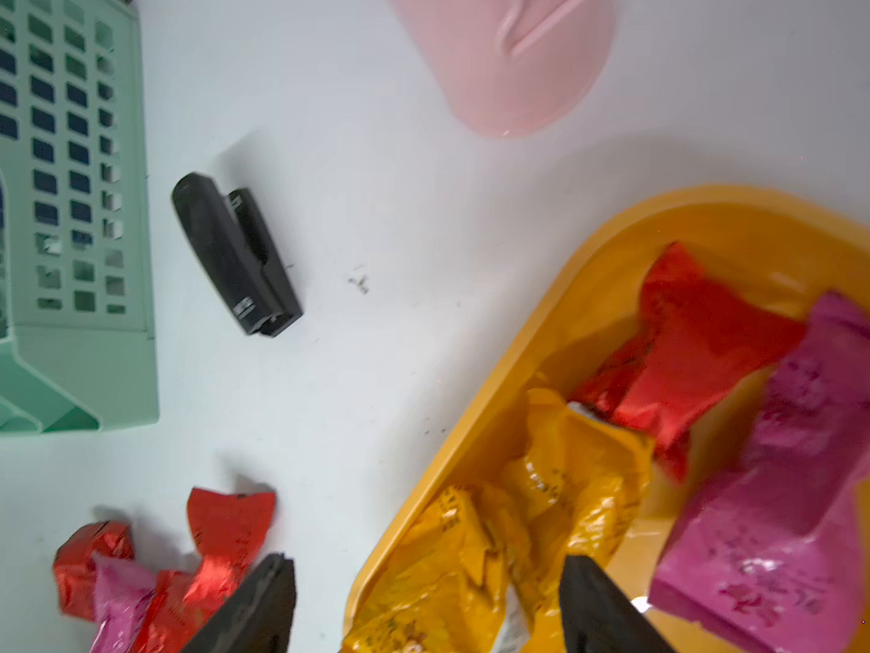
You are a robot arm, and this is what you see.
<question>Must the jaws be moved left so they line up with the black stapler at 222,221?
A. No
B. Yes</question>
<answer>B</answer>
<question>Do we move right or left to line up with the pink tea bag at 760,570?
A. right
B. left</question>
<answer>A</answer>
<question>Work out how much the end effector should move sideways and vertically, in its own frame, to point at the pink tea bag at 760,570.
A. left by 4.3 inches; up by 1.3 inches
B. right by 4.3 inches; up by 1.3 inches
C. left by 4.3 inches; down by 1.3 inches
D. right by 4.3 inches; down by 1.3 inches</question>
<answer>D</answer>
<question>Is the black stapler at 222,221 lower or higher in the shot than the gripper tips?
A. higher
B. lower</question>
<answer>A</answer>
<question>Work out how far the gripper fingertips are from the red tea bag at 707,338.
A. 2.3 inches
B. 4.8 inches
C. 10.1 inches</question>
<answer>B</answer>
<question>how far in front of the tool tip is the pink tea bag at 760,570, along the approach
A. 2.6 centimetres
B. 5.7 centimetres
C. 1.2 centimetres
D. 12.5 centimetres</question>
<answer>A</answer>
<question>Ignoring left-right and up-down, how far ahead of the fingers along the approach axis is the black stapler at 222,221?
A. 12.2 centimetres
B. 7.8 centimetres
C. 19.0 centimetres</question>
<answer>C</answer>
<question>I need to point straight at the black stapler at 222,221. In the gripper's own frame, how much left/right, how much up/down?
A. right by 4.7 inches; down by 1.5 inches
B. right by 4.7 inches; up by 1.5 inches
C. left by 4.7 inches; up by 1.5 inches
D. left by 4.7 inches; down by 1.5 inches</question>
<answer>C</answer>
